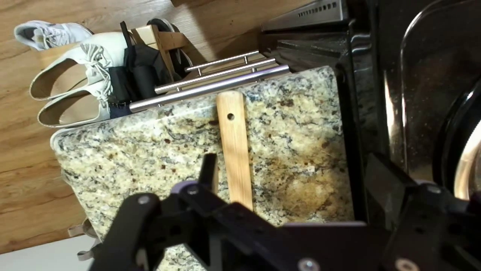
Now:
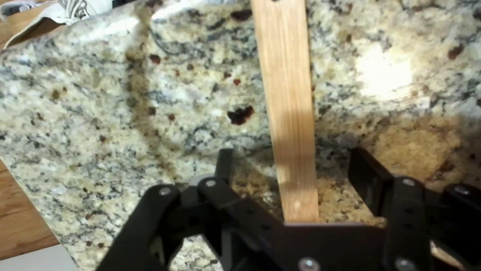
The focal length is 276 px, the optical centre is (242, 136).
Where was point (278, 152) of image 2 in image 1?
[232, 192]
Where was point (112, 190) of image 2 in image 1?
hidden
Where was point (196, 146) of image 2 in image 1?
hidden
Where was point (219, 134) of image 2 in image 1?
hidden
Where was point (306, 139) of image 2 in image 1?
[247, 186]
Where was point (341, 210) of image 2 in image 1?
hidden
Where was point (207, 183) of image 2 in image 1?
on the gripper
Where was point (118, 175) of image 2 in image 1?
hidden
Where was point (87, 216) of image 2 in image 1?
hidden
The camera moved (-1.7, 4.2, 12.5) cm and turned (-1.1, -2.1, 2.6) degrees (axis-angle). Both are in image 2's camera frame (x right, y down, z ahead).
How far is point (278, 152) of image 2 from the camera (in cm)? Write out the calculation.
Same point in image 1: (232, 192)
Lens distortion: small
Corrected for the turn = (232, 192) rotated by (1.1, 2.1, -2.6) degrees = (245, 187)
Parallax in y = 187 - 152 = 35 px
Pixels from centre = 187 - 136 = 51 px
Depth = (focal length * move down - pixels from centre * move ahead) / parallax = (276 * 4.2 - 51 * 12.5) / 35 = (1159.2 - 637.5) / 35 = 521.7 / 35 = 14.9 cm
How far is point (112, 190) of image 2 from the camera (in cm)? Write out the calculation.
Same point in image 1: hidden, so can't triangulate
Depth ≈ 16.8 cm
